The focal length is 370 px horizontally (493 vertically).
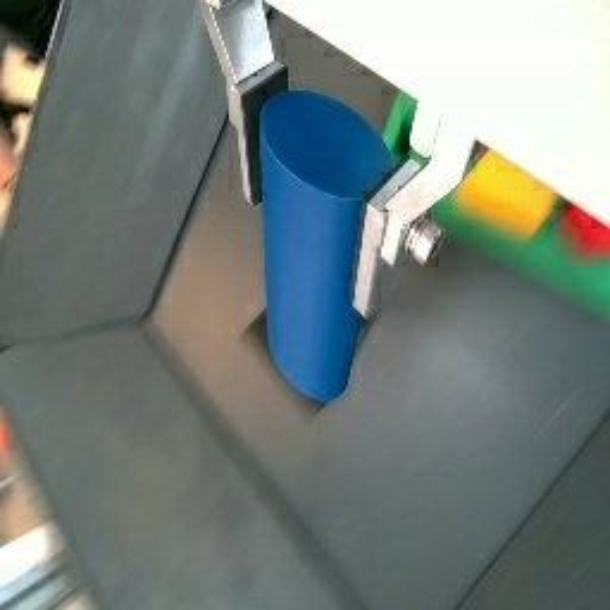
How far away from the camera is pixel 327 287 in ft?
0.450

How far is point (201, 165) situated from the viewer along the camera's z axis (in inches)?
20.52

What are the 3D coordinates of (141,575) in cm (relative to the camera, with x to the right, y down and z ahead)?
(-18.5, 24.0, 43.5)

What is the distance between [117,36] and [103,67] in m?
0.034

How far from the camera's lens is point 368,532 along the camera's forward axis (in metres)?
0.431

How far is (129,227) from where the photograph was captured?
20.96 inches

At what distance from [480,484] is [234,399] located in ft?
1.013

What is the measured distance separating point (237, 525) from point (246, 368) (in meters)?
0.149

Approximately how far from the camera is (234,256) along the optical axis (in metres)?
0.511

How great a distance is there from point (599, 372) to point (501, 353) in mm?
79

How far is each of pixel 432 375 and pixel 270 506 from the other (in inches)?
9.38

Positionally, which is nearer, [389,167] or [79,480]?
[389,167]

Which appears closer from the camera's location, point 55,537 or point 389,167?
point 389,167

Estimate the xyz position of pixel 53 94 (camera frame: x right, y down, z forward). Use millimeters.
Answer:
(-308, -199, 464)

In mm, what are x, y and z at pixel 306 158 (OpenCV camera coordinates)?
(3, -35, 120)

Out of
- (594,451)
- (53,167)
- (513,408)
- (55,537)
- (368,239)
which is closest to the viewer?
(368,239)

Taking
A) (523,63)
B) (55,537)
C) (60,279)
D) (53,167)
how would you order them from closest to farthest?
(523,63) < (55,537) < (53,167) < (60,279)

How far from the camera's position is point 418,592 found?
0.405 m

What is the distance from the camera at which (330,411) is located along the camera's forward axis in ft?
1.479

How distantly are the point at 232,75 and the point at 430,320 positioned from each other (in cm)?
32.5

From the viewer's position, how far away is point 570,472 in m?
0.334

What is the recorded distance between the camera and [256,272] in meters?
0.496

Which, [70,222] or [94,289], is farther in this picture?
[94,289]
